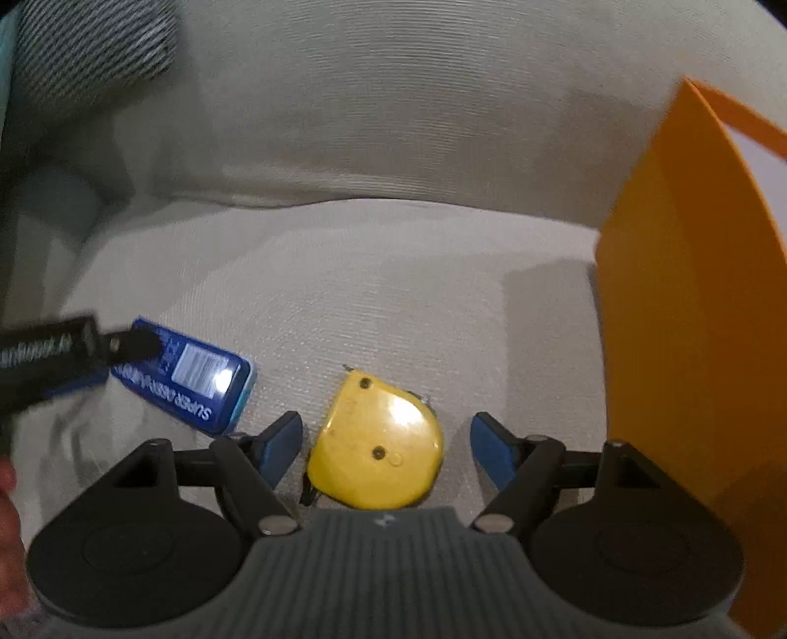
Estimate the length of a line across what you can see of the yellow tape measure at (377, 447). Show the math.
Physical size ≈ 5.3 cm
Opposite edges: (324, 424), (436, 474)
Size in pixels = √((436 - 324)² + (474 - 424)²) = 123 px
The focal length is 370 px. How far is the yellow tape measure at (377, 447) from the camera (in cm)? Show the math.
Depth = focal length · physical size / size in pixels = 370 · 5.3 / 123 = 15.9 cm
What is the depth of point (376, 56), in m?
0.161
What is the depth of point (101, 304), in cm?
23.0
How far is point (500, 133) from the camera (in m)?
0.182
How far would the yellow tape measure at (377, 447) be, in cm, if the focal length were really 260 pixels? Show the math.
Depth = focal length · physical size / size in pixels = 260 · 5.3 / 123 = 11.2 cm
